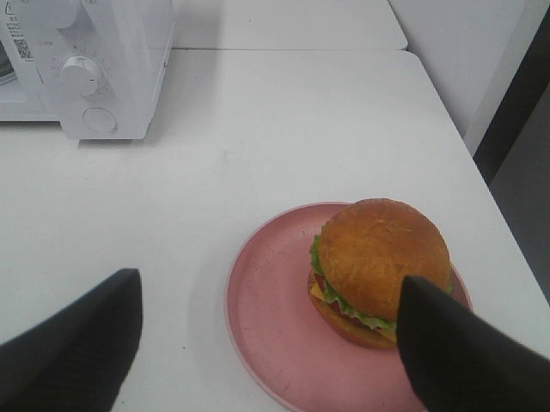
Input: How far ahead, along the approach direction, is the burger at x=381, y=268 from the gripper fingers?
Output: Around 0.164 m forward.
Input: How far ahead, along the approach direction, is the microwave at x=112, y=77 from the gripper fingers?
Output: Around 0.374 m forward.
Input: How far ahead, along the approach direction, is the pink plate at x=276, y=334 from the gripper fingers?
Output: Around 0.195 m forward.
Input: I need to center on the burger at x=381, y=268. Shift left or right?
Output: Right, no doubt.
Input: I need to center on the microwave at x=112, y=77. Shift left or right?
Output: Left, judging by the image.
